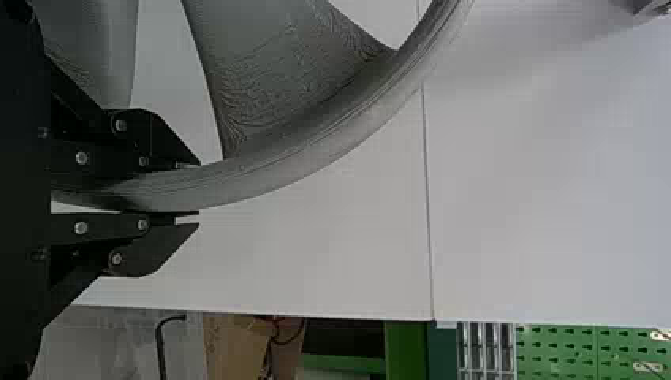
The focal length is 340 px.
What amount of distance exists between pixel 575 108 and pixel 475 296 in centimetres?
19.7

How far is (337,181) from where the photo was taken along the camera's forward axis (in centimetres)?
36.1

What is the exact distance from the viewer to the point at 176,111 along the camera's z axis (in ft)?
1.331

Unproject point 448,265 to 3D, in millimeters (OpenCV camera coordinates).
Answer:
(110, 71, 338)

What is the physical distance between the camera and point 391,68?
122 millimetres

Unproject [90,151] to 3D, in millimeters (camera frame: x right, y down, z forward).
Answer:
(-72, -12, 99)

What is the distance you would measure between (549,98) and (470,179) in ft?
0.331

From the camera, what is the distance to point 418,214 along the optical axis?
1.124 feet

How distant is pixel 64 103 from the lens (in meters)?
0.098

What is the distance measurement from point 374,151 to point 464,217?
111 millimetres

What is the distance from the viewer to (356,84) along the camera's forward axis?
0.444 feet

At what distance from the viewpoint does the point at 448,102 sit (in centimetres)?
33.2

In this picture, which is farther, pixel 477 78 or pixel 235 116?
pixel 477 78

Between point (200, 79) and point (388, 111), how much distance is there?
1.122 ft

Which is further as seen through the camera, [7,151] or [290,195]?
[290,195]

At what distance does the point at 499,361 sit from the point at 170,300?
0.953 metres

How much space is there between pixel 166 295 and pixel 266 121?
0.364 m

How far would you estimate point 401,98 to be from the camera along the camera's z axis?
0.405 ft

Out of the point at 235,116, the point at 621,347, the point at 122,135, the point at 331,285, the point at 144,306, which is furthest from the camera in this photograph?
the point at 621,347

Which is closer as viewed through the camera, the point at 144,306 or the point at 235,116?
the point at 235,116

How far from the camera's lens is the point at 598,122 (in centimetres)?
30.3

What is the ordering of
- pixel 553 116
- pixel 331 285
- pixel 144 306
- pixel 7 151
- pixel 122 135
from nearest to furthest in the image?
pixel 7 151 < pixel 122 135 < pixel 553 116 < pixel 331 285 < pixel 144 306

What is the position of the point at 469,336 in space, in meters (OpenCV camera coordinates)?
(0.391, 0.425, 1.006)
